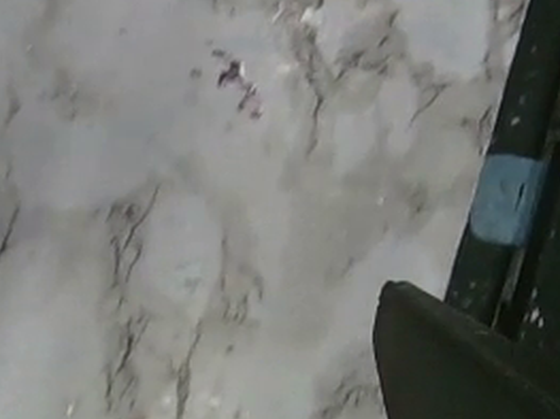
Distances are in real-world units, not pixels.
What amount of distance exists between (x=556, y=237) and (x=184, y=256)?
0.440 feet

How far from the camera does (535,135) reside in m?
0.307

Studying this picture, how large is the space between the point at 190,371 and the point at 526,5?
0.172 metres

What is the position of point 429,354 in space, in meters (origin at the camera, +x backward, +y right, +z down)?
(-0.121, 0.021, 0.020)

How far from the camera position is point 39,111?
255 millimetres

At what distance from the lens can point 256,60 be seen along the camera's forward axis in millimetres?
275

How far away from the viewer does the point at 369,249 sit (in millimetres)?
288

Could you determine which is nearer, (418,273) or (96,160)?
(96,160)

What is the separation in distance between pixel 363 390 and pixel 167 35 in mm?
135

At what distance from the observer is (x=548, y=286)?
1.014 feet

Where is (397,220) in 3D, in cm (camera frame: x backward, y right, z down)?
(-29.1, 3.9, 0.4)

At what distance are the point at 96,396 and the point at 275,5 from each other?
140 millimetres

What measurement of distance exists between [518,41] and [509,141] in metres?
0.035

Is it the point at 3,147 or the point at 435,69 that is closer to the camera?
the point at 3,147

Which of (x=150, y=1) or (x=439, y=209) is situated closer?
(x=150, y=1)

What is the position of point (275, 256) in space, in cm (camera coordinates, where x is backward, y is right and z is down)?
(-27.8, -0.2, 1.5)

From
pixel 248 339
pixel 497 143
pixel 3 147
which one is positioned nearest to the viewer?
pixel 3 147

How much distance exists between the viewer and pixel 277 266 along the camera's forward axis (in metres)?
0.279

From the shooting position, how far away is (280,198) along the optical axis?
10.96 inches

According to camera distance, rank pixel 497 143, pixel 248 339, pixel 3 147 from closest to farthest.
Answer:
1. pixel 3 147
2. pixel 248 339
3. pixel 497 143

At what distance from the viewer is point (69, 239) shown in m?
0.258

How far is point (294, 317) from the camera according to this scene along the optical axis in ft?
0.921

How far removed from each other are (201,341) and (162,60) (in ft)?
0.301
